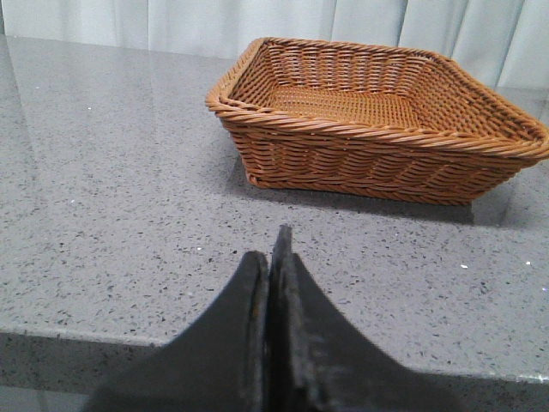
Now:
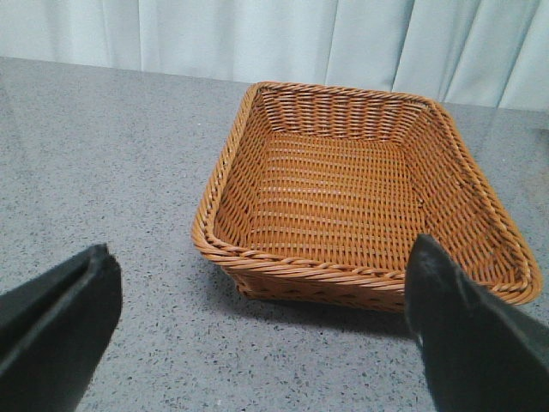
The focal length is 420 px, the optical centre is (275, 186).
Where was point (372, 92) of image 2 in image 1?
[376, 46]
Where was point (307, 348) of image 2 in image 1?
[323, 221]
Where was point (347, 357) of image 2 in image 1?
[365, 229]
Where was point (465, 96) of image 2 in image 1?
hidden
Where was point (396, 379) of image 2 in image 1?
[418, 245]
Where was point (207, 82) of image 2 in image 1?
[212, 59]
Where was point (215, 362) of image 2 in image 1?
[229, 226]
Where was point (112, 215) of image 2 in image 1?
[120, 131]
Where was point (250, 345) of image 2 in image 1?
[264, 217]
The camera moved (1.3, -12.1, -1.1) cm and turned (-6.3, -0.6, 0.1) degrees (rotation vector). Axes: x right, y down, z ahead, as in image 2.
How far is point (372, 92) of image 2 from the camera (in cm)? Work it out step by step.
In image 1: (376, 46)
Lens distortion: small
Without the rotation = (376, 46) rotated by (6.3, 0.6, -0.1) degrees = (385, -8)
Disparity in y = -8 − 92 = -100 px
Pixels from centre = -8 − 186 = -194 px
Depth = (focal length × move down − pixels from centre × move ahead) ÷ disparity = (420 × (-12.1) − (-194) × (-1.1)) ÷ (-100) = (-5082 − 213.4) ÷ (-100) = -5295.4 ÷ (-100) = 53.0 cm
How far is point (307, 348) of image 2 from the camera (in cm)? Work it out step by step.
In image 1: (323, 221)
Lens distortion: small
Without the rotation = (323, 221) rotated by (6.3, 0.6, -0.1) degrees = (327, 175)
Disparity in y = 175 − 348 = -173 px
Pixels from centre = 175 − 186 = -11 px
Depth = (focal length × move down − pixels from centre × move ahead) ÷ disparity = (420 × (-12.1) − (-11) × (-1.1)) ÷ (-173) = (-5082 − 12.1) ÷ (-173) = -5094.1 ÷ (-173) = 29.4 cm
